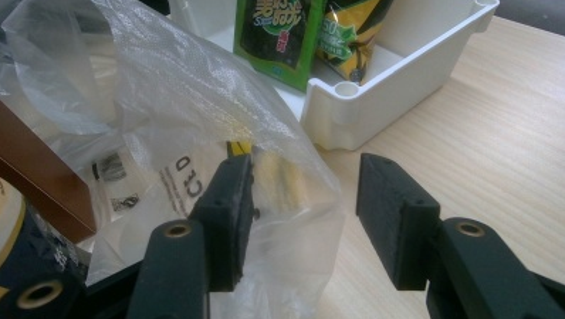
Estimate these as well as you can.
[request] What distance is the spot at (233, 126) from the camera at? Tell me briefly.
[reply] In camera coordinates, the spot at (233, 126) has a depth of 13.1cm.
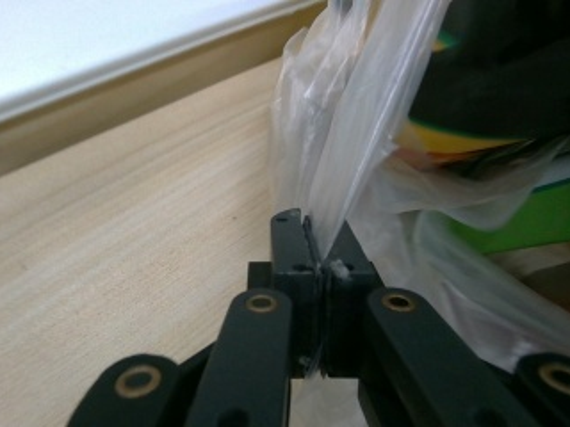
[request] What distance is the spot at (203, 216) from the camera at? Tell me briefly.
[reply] In camera coordinates, the spot at (203, 216) has a depth of 15.6cm.
